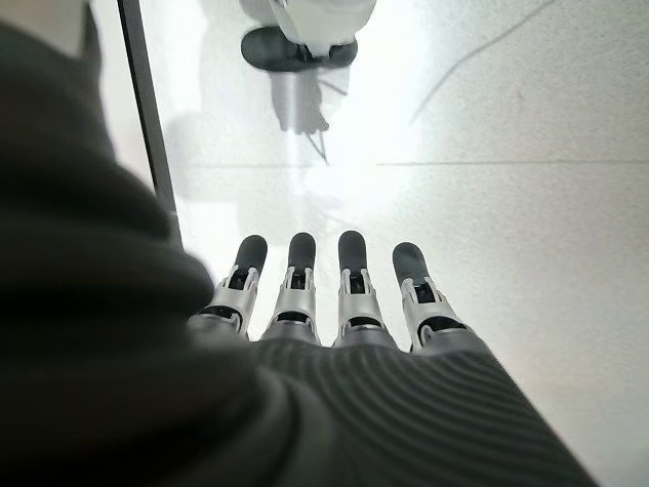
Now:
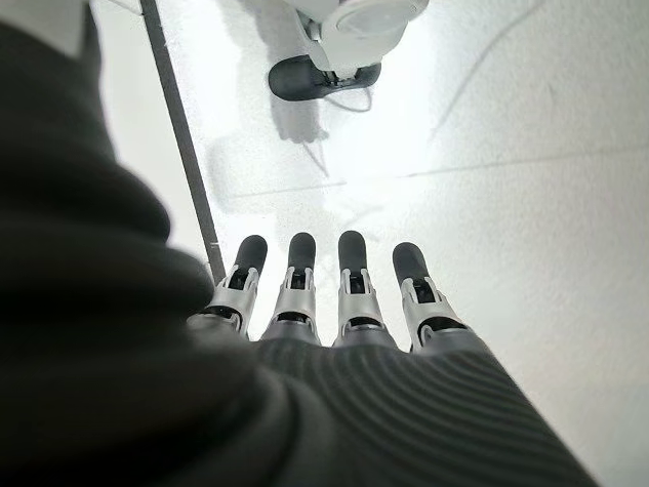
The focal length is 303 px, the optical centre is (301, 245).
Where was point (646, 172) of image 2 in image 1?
[599, 187]
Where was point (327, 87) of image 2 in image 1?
[300, 61]
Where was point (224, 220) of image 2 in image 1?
[184, 190]
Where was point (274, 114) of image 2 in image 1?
[245, 83]
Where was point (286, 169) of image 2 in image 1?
[253, 144]
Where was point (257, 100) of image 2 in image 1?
[229, 67]
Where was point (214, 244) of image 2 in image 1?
[174, 214]
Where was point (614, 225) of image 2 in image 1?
[563, 234]
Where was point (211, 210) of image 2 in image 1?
[172, 178]
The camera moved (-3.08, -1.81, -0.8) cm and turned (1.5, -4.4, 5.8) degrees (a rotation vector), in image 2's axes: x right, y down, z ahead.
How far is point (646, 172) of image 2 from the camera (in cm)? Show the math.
Same point in image 1: (599, 187)
Lens distortion: too large to triangulate
Depth by eye ≈ 44.9 cm
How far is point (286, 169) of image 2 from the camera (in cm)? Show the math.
Same point in image 1: (253, 144)
Lens distortion: small
Without the rotation = (253, 144) rotated by (-1.5, 4.4, -5.8) degrees = (268, 158)
Disparity in x = 268 - 286 = -18 px
Pixels from centre = 268 - 301 = -33 px
Depth = (focal length · move right - pixels from centre · move ahead) / disparity = (303 · (-3.08) - (-33) · (-0.8)) / (-18) = (-933.24 - 26.4) / (-18) = -959.64 / (-18) = 53.3 cm
